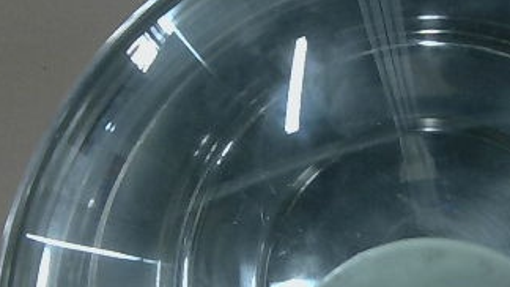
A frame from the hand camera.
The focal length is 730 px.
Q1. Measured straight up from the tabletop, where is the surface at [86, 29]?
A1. 0 mm.

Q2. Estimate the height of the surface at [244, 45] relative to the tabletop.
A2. 104 mm.

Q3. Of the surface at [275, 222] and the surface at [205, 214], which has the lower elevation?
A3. The surface at [275, 222].

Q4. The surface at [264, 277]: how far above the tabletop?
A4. 49 mm.

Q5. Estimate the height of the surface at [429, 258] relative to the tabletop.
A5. 169 mm.

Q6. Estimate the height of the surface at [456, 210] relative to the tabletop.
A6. 40 mm.

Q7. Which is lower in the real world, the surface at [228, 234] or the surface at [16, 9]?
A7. The surface at [16, 9].

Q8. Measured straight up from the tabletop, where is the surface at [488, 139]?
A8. 48 mm.

